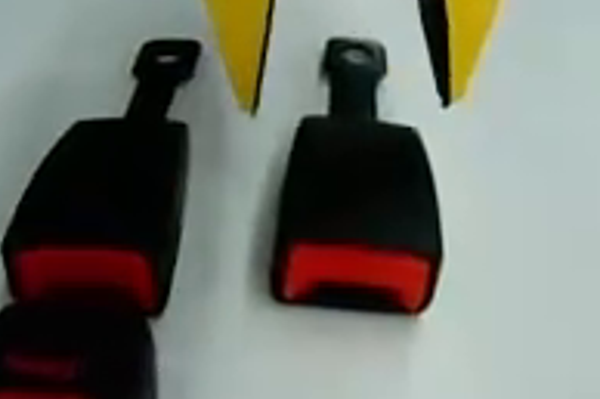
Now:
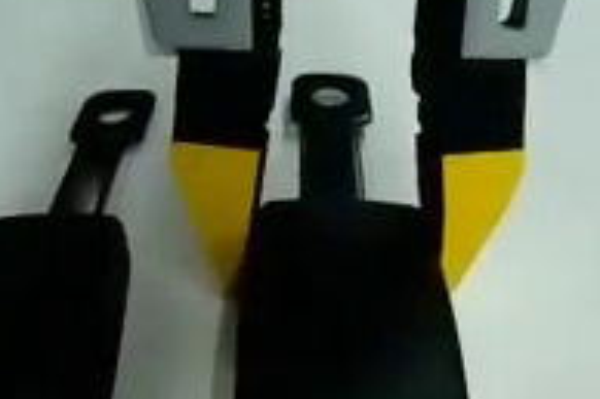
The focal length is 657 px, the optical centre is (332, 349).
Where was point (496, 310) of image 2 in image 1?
[466, 204]
